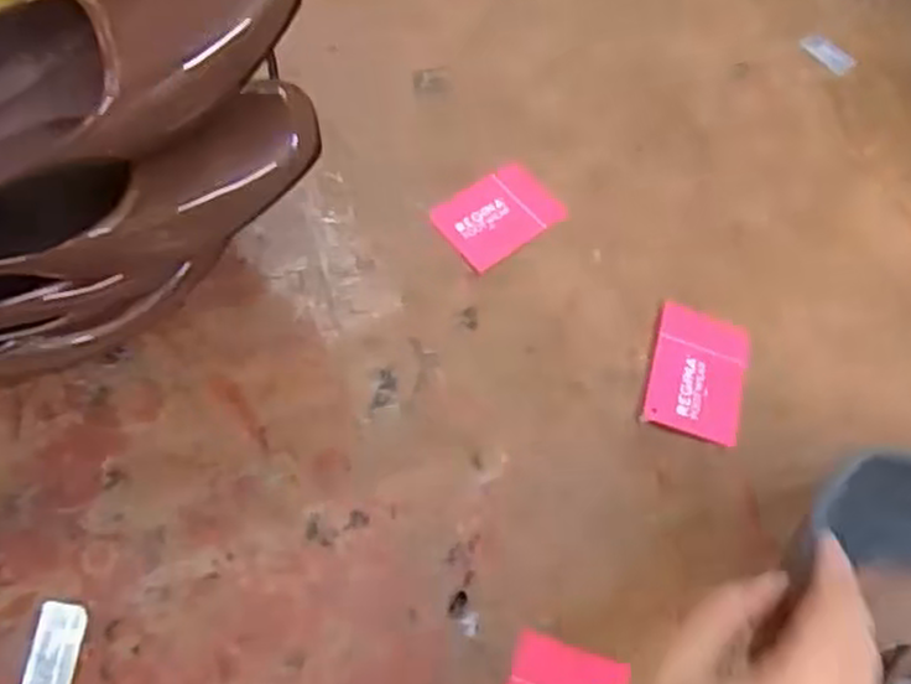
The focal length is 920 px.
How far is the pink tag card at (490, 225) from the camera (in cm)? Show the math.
Edges: (451, 246), (543, 184)
Real size ≈ 6.8 cm
Size in the image = √((543 − 451)² + (246 − 184)²) = 111 px
Depth = focal length × real size ÷ size in the image = 920 × 6.8 ÷ 111 = 56.4 cm
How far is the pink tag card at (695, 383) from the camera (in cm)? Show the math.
Edges: (709, 314), (686, 434)
Real size ≈ 6.8 cm
Size in the image = √((709 − 686)² + (434 − 314)²) = 122 px
Depth = focal length × real size ÷ size in the image = 920 × 6.8 ÷ 122 = 51.3 cm
